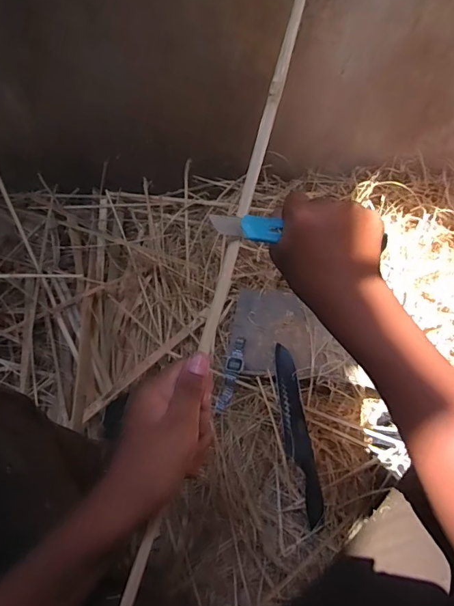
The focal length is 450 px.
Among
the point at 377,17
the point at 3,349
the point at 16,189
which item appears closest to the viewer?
the point at 377,17

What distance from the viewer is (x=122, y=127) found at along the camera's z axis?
1088 mm

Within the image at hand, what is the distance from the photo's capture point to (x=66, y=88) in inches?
40.74

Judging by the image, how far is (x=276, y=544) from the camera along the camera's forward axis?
69.6 cm

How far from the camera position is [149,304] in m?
0.990

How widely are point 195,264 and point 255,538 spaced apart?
55.8 centimetres

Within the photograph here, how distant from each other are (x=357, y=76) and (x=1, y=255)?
0.926 m

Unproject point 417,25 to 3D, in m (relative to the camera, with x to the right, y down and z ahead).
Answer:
(0.340, -0.496, 0.794)

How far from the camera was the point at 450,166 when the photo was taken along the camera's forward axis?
0.989m

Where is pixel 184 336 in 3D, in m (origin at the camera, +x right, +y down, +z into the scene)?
(-0.089, 0.069, 0.934)

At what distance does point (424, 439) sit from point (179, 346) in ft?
2.084

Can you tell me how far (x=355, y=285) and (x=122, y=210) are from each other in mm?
909

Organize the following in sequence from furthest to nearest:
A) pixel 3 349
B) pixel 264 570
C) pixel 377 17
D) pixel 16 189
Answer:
pixel 16 189
pixel 3 349
pixel 377 17
pixel 264 570

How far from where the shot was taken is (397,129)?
0.948 metres

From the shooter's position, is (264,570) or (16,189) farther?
(16,189)

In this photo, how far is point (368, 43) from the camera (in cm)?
83.6

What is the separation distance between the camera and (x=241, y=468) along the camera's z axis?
76.9 cm

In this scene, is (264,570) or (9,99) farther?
(9,99)

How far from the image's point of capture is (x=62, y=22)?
35.86 inches

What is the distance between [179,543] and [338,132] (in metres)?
0.871

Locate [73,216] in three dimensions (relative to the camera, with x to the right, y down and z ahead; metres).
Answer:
(-0.389, -0.220, 1.120)

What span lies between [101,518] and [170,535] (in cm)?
51.7

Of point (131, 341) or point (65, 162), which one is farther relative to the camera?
point (65, 162)
